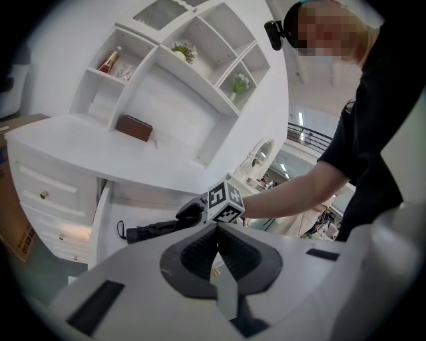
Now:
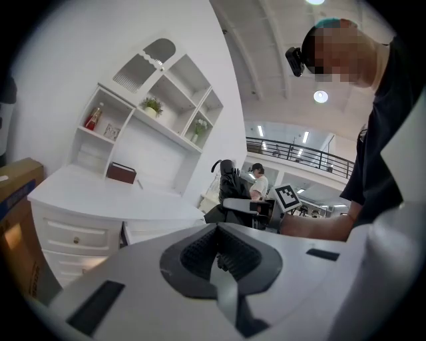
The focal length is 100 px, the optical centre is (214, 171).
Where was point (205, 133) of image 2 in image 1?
[245, 94]
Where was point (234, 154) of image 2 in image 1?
[274, 134]
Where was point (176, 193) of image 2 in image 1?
[200, 163]
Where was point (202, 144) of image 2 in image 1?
[241, 105]
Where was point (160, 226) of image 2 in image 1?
[166, 199]
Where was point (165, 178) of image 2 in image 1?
[189, 145]
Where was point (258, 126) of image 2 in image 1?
[299, 112]
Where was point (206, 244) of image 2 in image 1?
on the gripper
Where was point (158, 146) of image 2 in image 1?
[184, 102]
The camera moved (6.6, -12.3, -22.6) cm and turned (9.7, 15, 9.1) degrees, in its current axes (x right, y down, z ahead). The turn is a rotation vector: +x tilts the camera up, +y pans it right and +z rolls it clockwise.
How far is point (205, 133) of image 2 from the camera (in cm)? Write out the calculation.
Match in image 1: (245, 94)
Lens distortion: too large to triangulate
Depth ≈ 107.9 cm
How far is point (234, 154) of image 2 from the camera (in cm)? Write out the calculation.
Match in image 1: (274, 134)
Lens distortion: too large to triangulate
Depth ≈ 215.7 cm
